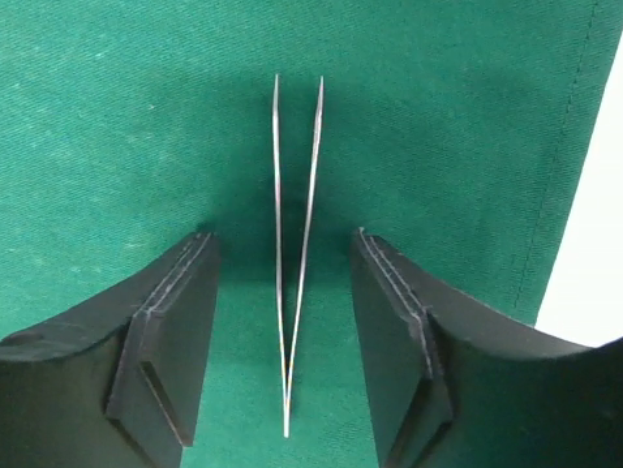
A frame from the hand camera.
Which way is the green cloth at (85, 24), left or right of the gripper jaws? Left.
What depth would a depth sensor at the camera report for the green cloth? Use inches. About 5.1 inches.
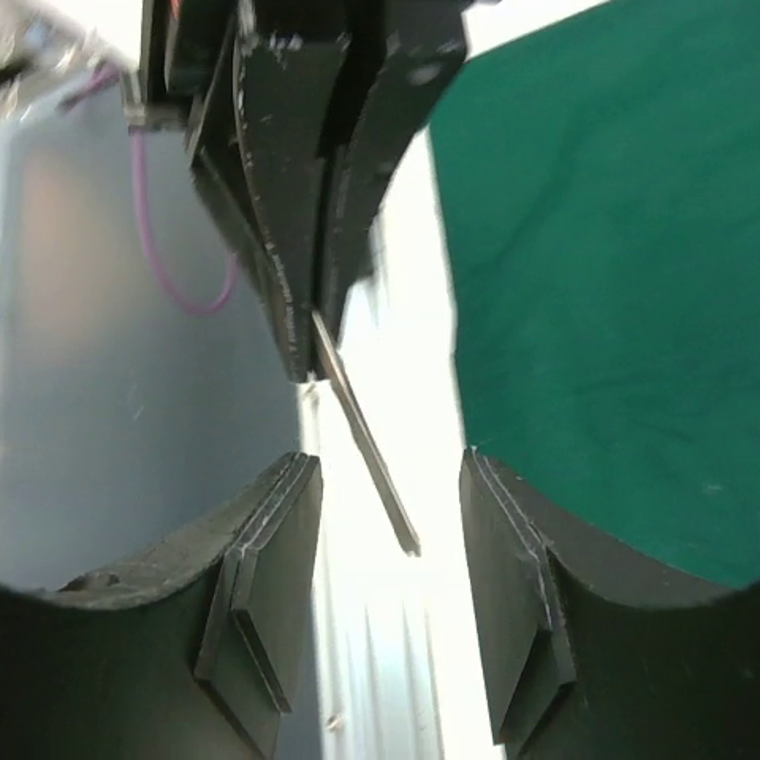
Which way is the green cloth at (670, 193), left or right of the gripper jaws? Right.
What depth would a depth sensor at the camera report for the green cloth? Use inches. About 16.5 inches.
